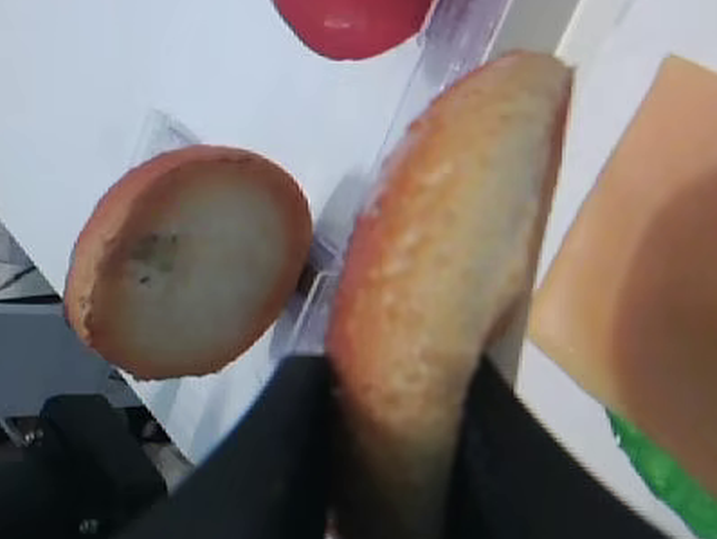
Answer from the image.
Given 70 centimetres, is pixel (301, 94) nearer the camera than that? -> yes
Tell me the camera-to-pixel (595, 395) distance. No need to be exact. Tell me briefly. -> It's roughly 22 centimetres from the lens.
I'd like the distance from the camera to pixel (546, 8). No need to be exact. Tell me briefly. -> Its depth is about 29 centimetres.
